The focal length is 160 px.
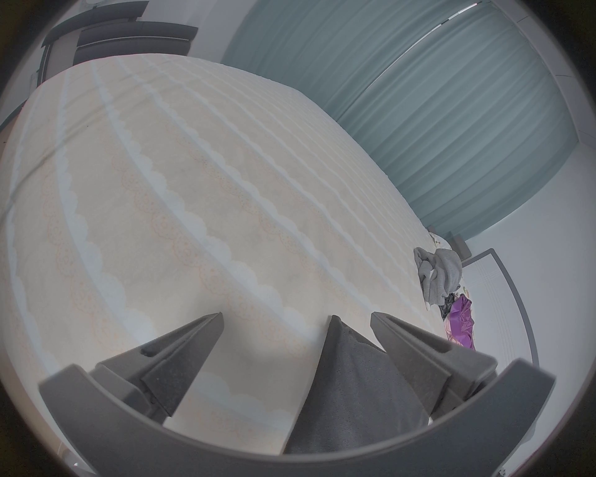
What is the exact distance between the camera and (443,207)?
3.731 feet

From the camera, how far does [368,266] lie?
0.24 m

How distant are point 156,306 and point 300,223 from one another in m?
0.16

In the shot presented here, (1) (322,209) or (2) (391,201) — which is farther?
(2) (391,201)

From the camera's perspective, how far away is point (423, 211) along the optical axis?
1.25 metres

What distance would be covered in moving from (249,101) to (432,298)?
2.160 ft

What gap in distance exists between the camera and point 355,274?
207 millimetres

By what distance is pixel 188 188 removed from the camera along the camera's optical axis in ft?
0.41

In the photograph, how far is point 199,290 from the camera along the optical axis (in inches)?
3.83

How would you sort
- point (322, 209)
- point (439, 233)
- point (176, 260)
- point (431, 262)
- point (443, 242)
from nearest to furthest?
point (176, 260), point (322, 209), point (431, 262), point (443, 242), point (439, 233)

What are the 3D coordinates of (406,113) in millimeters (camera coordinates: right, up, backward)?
(847, 979, -903)

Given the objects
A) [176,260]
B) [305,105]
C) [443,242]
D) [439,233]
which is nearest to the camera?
[176,260]

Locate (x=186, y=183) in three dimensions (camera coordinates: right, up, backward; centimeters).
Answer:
(-10.4, 5.2, -12.7)

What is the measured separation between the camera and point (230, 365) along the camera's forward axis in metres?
0.08

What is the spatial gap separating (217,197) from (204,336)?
0.12m

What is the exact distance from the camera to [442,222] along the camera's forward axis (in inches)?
47.70

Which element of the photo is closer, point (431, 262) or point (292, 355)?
point (292, 355)

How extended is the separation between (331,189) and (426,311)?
0.38 metres

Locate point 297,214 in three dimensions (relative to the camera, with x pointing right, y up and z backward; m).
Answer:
(-0.001, 0.030, -0.196)

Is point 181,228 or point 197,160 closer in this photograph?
point 181,228

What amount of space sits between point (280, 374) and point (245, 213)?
0.14m

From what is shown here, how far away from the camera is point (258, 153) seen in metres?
0.21

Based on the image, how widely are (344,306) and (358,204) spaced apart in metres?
0.24
